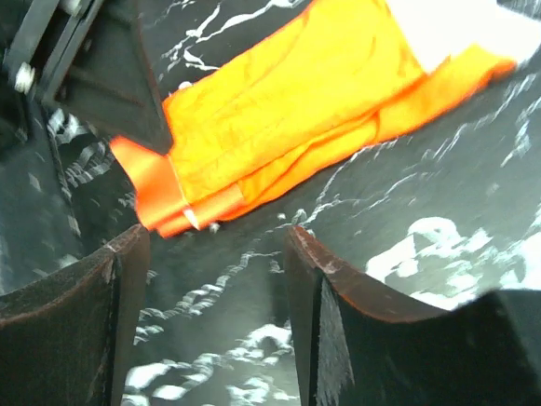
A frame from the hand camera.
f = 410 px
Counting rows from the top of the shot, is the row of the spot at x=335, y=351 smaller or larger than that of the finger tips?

Larger.

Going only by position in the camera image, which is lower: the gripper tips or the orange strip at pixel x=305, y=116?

The gripper tips.

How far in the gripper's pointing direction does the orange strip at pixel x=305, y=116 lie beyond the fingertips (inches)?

3.5 inches.

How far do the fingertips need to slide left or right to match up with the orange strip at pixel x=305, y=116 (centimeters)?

4.8 centimeters to the right.

